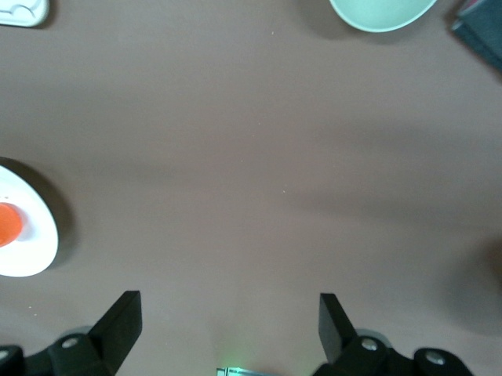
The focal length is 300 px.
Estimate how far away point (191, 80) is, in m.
0.40
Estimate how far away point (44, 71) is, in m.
0.42
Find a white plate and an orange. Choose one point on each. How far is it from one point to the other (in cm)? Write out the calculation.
White plate: at (27, 256), depth ≈ 53.9 cm
Orange: at (11, 223), depth ≈ 50.6 cm
Difference across the image ≈ 6.3 cm
Depth difference = 53.9 - 50.6 = 3.3 cm
Distance = sqrt(difference across the image^2 + depth difference^2) = sqrt(6.3^2 + 3.3^2) = 7.1 cm
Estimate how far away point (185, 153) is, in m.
0.45
